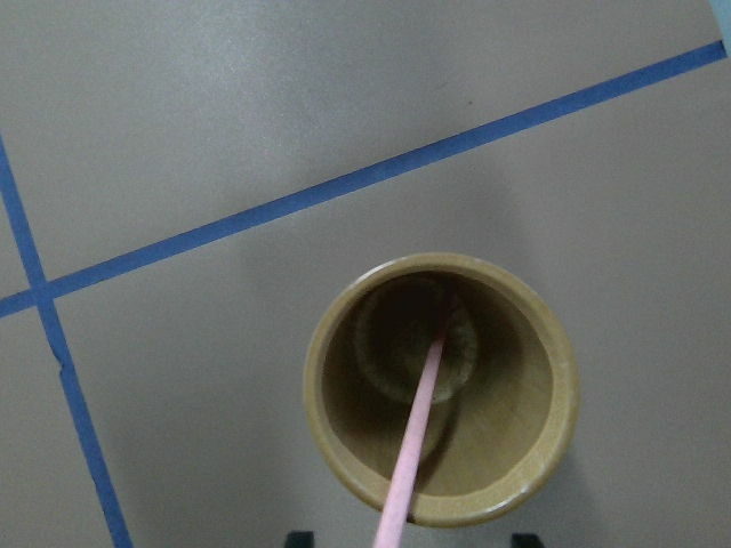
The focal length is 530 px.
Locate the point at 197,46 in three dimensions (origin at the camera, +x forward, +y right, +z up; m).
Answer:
(0.291, -0.094, 0.125)

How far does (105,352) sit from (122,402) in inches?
1.15

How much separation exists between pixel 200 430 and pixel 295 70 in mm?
204

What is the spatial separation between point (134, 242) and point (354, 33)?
0.547 ft

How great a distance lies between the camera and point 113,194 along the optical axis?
0.958 ft

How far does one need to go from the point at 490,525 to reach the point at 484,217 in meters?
0.165

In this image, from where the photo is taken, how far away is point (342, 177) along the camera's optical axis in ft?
0.943

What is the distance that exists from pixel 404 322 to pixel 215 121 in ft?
0.495

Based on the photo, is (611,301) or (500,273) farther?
(611,301)

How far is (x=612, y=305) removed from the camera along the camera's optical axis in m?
0.281

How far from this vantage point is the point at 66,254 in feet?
0.959

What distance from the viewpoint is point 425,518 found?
15.8 cm

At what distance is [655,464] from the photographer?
0.915ft

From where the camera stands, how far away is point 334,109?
0.288 meters

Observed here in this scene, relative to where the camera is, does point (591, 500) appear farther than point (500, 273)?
Yes

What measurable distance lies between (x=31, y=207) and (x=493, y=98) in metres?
0.262

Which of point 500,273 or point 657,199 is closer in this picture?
point 500,273

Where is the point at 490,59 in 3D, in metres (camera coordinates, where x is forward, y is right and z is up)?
(0.285, 0.067, 0.115)

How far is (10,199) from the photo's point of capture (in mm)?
294

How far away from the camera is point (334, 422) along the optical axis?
0.169 meters

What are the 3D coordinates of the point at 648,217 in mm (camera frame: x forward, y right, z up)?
(281, 150, 29)
